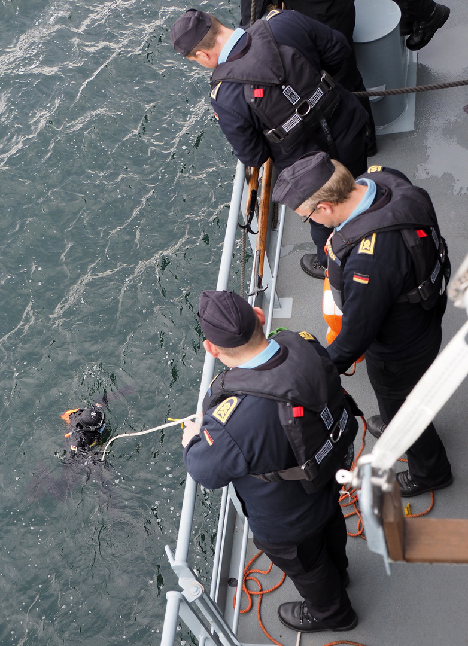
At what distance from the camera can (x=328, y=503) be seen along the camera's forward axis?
7.82 ft

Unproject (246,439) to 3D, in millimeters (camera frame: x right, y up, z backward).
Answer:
(41, -391, -2010)

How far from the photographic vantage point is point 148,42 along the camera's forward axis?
8.96m

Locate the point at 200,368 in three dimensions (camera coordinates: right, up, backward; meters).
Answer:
(-0.34, -0.46, -6.08)

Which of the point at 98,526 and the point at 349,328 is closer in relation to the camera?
the point at 349,328

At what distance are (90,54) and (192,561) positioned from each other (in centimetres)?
737

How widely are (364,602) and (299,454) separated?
1.34m

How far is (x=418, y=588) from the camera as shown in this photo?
9.66ft

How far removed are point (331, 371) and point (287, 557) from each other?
33.1 inches

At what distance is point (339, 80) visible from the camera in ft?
14.1

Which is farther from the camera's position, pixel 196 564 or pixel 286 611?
pixel 196 564

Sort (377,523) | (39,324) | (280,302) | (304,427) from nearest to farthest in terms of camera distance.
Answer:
(377,523), (304,427), (280,302), (39,324)

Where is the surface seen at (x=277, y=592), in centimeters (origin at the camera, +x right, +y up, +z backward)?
(23, -139, -310)

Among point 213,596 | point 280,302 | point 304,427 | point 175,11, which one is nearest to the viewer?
point 304,427

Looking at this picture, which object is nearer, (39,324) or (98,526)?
(98,526)

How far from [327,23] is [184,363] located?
3.36 metres

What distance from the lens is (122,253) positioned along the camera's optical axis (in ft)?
23.1

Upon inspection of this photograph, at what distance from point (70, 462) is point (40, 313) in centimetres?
192

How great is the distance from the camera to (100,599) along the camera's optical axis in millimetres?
4918

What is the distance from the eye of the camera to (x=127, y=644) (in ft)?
15.3

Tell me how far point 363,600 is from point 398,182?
2.02 meters

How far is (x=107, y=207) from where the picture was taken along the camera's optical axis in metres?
7.45

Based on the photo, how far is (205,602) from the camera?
2254 millimetres
